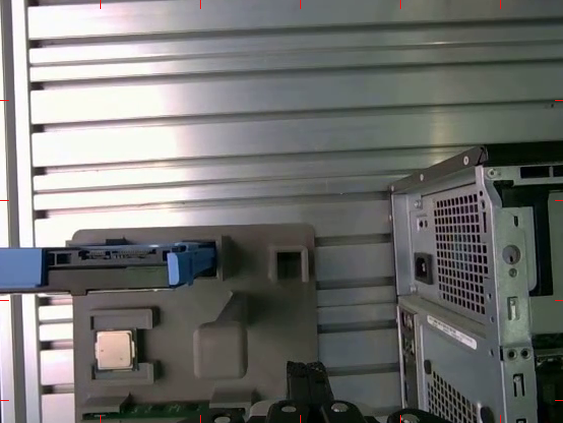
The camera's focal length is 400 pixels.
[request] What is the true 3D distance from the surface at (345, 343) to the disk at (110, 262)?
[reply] 23.2cm
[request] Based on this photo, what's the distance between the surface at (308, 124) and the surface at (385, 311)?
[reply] 18.6cm
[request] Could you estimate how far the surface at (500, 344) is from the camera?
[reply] 19.5cm
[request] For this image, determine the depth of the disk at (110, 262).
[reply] 21.2cm
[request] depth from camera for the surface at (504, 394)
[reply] 19.3cm
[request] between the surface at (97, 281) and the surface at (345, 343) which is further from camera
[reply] The surface at (345, 343)
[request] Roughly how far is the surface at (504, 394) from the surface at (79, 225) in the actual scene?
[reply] 34.9cm
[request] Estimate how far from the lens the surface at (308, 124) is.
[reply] 37.4cm
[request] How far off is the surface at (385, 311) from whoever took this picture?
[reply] 36.5cm
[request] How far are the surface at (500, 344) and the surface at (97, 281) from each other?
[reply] 20.7cm
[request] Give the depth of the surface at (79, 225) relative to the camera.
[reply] 36.5cm
